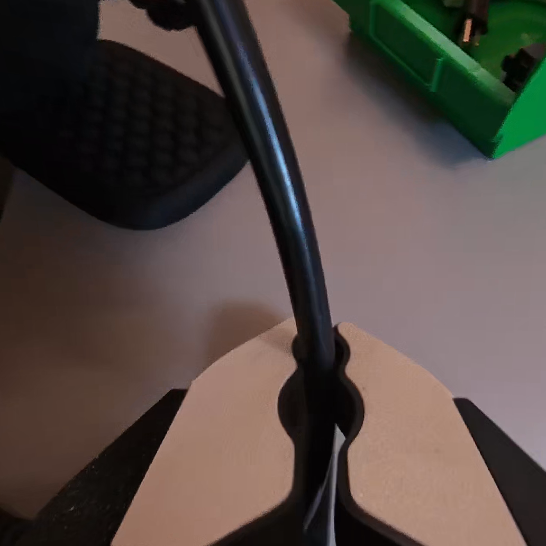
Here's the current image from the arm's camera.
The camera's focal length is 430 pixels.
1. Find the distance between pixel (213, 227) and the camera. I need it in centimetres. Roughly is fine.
29 cm.
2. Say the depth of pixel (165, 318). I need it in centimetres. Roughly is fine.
25 cm.
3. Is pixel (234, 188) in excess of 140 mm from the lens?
Yes.
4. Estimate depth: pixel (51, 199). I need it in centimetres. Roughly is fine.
32 cm.
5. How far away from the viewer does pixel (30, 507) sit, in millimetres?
199 mm.
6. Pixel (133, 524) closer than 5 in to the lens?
Yes.
